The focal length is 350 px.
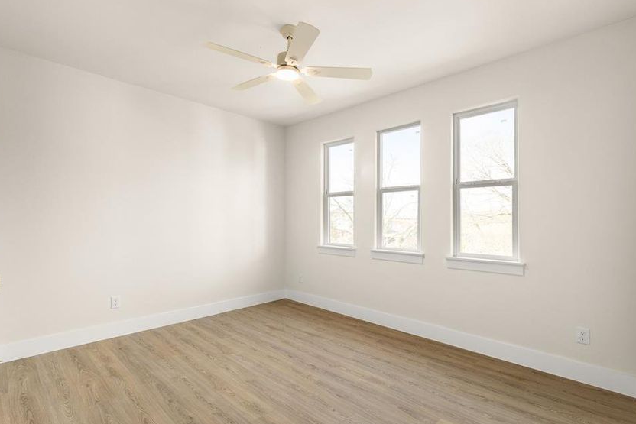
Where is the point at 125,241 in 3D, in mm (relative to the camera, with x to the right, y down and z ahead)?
(-2120, 321, 3764)

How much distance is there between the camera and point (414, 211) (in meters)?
4.01

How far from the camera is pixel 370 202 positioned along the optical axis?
14.4ft

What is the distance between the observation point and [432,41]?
116 inches

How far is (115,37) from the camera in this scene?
2.84 metres

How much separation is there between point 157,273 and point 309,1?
3.26 metres

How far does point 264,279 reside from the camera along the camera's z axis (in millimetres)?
5214

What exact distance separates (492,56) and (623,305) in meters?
2.29

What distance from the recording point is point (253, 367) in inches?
116

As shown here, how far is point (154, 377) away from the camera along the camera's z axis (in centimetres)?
273

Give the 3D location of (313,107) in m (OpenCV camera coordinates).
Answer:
(-0.06, -1.38, 4.61)

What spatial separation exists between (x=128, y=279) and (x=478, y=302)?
145 inches

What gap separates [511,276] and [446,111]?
174 centimetres

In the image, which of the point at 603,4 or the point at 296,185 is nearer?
the point at 603,4

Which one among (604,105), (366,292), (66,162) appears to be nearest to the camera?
(604,105)

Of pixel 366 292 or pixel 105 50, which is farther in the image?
pixel 366 292

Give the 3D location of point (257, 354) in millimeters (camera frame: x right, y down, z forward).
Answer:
(-573, 1344, 3217)

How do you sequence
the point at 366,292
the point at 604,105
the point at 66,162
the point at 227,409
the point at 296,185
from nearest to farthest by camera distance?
the point at 227,409 < the point at 604,105 < the point at 66,162 < the point at 366,292 < the point at 296,185

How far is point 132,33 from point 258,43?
1.01m

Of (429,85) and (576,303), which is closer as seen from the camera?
(576,303)

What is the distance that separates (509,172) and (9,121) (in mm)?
4543

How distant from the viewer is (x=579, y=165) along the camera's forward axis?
9.30ft

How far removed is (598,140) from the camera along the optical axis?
275cm
